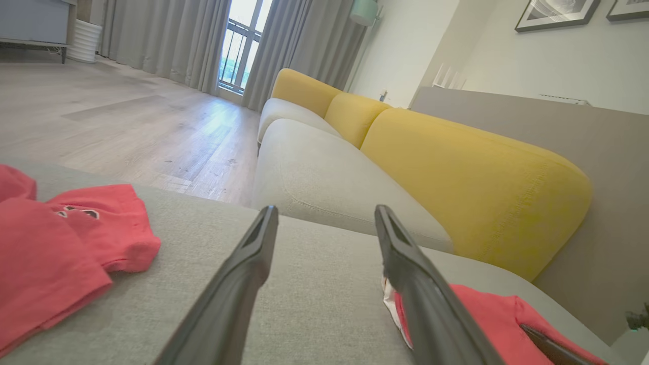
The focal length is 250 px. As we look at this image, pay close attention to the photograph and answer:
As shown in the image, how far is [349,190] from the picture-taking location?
0.68 meters

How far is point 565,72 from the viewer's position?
1138 mm

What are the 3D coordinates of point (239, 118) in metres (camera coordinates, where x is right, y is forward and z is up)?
(-0.898, 2.618, 0.785)

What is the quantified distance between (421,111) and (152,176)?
162.0 centimetres

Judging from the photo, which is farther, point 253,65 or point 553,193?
point 253,65

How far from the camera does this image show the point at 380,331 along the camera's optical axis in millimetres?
235

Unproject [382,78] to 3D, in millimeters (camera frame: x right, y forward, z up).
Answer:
(578, 2437, 1133)

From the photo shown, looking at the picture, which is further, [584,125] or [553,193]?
[584,125]

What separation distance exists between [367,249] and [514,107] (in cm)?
112.6

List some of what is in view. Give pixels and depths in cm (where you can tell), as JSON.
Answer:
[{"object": "wooden floor", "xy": [127, 116], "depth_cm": 148.6}, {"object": "garment", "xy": [487, 315]}]

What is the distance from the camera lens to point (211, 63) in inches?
122.58

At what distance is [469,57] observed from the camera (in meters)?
1.76

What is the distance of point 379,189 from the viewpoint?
78.1 centimetres

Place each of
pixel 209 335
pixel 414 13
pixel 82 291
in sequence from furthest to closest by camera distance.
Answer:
1. pixel 414 13
2. pixel 82 291
3. pixel 209 335

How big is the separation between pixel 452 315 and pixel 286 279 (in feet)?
0.71

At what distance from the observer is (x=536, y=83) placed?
4.153 feet

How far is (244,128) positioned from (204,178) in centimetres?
130.0

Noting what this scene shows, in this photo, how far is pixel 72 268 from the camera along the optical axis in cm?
15.0
